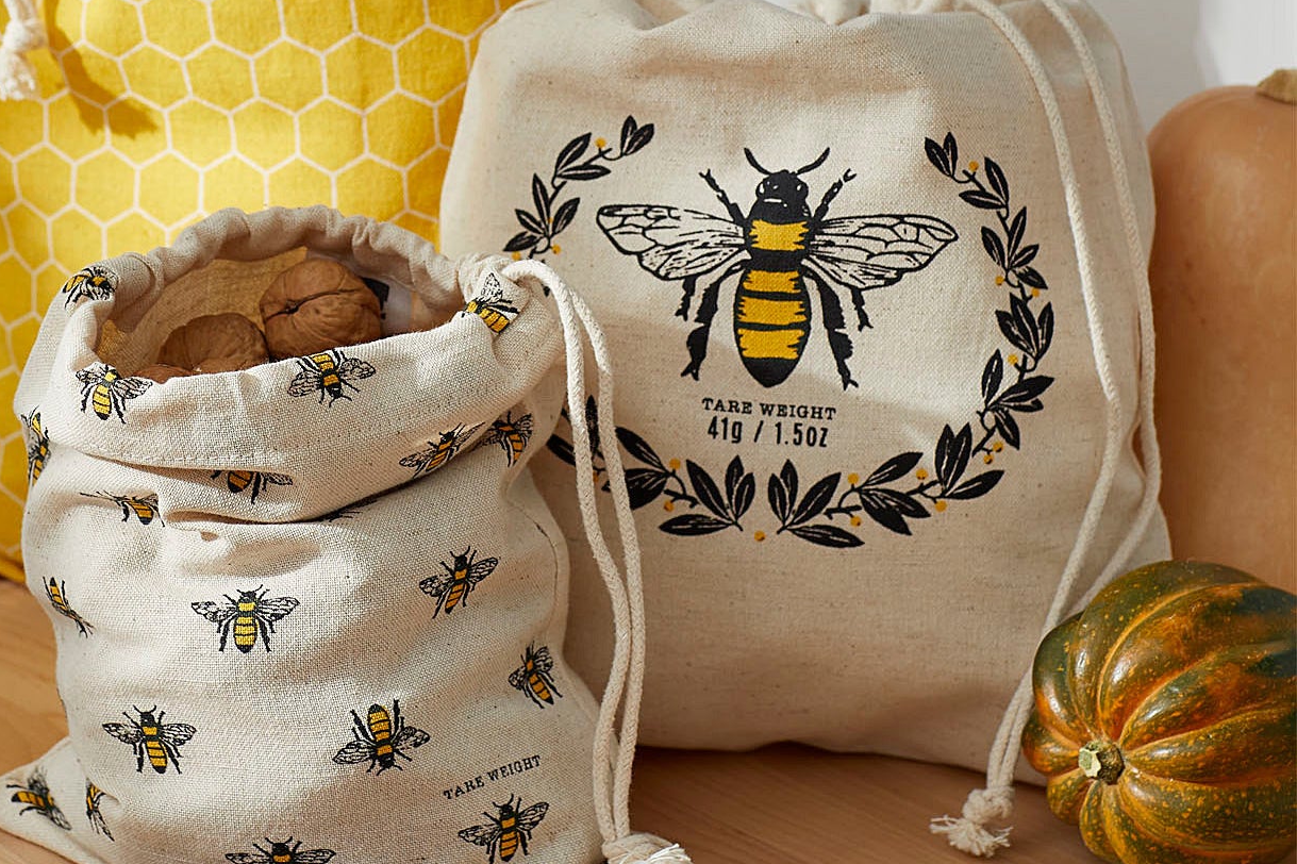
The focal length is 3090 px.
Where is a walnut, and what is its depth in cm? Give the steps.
Pixel: (318, 310)
Endpoints: (259, 311), (381, 305)
Apparent size = sqrt((381 - 259)^2 + (311 - 305)^2) = 122 px
Physical size: about 3.8 cm
Distance from the camera = focal length * physical size / apparent size = 3090 * 3.8 / 122 = 96.2 cm
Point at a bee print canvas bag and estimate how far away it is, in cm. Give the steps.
Pixel: (840, 335)
Endpoints: (758, 0), (976, 848)
Apparent size = sqrt((976 - 758)^2 + (848 - 0)^2) = 876 px
Physical size: about 27.3 cm
Distance from the camera = focal length * physical size / apparent size = 3090 * 27.3 / 876 = 96.3 cm
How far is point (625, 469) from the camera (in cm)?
96.8
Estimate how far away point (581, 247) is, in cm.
97.3
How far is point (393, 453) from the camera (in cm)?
88.4
